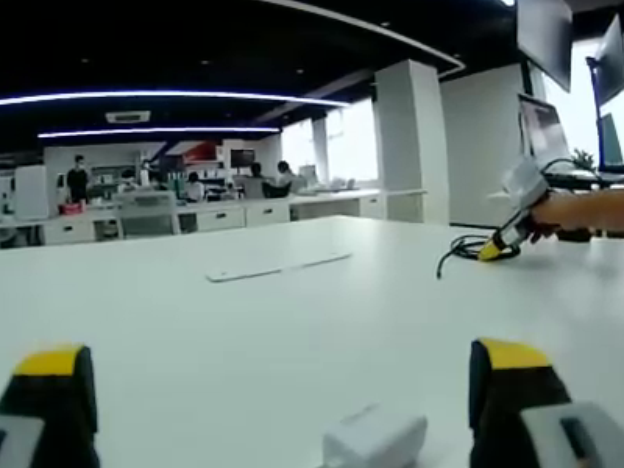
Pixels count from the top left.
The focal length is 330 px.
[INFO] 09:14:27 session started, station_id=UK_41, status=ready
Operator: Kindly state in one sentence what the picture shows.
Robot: The picture shows a gripper's view across a white table in an office, with a person's arm at the right and people among desks in the background.
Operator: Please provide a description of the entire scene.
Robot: The photograph shows an office interior with a dark ceiling, bright linear lights and a large white work surface in the foreground. Two black and yellow gripper fingers appear at the lower edge, and a small white object lies between them. Several people are visible near desks in the background, while an arm reaches in from the right holding a white device with a yellow tip.
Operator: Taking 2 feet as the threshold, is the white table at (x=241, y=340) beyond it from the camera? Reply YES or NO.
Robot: NO.
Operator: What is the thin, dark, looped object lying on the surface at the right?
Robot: A black cable
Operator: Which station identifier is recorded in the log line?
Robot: The recorded station identifier is UK_41.
